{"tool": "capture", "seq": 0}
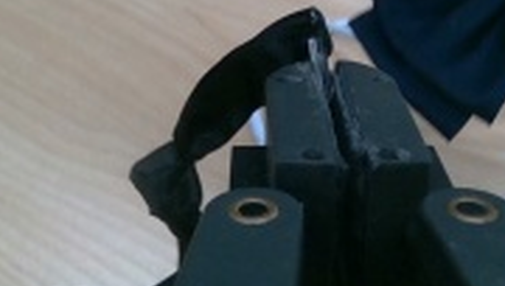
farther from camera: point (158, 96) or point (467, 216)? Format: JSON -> {"answer": "point (158, 96)"}
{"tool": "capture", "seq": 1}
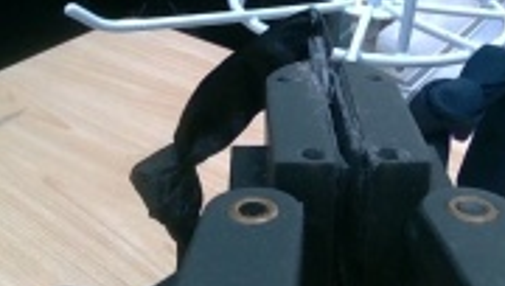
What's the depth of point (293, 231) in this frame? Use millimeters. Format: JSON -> {"answer_mm": 68}
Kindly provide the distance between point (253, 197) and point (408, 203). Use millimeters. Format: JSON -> {"answer_mm": 20}
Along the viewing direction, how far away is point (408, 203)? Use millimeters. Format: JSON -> {"answer_mm": 78}
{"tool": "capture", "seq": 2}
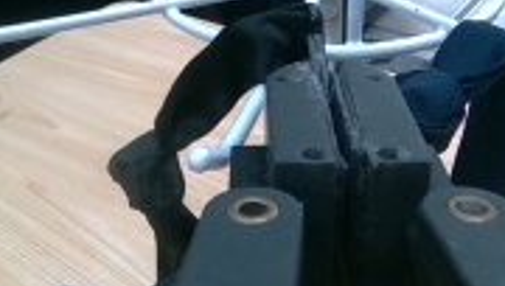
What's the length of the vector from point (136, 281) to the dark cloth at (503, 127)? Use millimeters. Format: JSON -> {"answer_mm": 253}
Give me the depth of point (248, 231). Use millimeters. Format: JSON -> {"answer_mm": 68}
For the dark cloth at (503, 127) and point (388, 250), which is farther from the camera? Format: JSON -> {"answer": "dark cloth at (503, 127)"}
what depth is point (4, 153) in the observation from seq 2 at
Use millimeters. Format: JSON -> {"answer_mm": 454}
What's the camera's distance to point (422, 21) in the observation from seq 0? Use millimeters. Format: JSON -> {"answer_mm": 187}
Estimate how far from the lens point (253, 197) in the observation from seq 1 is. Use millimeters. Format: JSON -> {"answer_mm": 74}
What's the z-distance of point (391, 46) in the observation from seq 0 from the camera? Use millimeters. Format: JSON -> {"answer_mm": 193}
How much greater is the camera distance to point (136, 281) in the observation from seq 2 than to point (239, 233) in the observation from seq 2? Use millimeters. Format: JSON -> {"answer_mm": 283}
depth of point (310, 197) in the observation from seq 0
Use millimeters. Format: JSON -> {"answer_mm": 80}
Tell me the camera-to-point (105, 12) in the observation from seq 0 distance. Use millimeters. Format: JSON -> {"answer_mm": 340}
